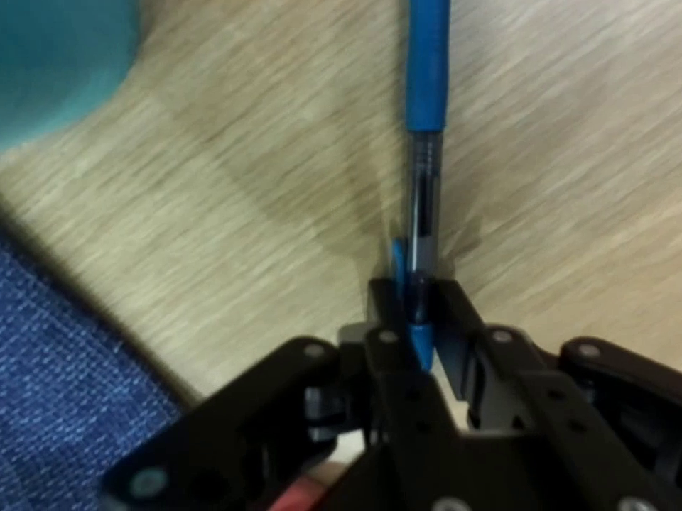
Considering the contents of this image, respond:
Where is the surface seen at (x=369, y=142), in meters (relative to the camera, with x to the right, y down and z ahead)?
(0.009, -0.035, 0.161)

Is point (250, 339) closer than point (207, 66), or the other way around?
point (207, 66)

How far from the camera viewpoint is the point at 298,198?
0.165 m

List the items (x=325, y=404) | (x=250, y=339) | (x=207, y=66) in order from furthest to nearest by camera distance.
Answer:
(x=250, y=339) → (x=207, y=66) → (x=325, y=404)

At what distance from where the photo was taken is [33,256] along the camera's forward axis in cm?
16.5

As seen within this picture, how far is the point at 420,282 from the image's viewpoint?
16.1 cm

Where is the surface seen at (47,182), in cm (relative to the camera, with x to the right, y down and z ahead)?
(-9.1, -2.3, 15.8)

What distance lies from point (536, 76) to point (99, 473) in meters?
0.193

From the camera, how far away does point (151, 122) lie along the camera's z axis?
0.507 ft

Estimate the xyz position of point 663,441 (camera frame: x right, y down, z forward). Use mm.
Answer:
(65, 37, 108)

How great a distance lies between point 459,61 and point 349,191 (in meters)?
0.050

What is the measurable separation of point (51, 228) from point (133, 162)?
3.5 centimetres

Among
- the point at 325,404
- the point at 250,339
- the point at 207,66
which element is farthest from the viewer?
the point at 250,339

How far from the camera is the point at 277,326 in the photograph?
0.178 m

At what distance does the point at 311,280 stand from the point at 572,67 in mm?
102

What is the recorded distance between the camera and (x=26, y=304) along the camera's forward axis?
0.528 ft

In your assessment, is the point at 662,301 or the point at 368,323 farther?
the point at 662,301

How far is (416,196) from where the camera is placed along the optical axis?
0.155 meters

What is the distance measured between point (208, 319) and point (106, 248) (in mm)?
40

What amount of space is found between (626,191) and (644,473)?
0.382 feet

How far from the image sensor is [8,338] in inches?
6.44

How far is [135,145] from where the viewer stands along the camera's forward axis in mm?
157
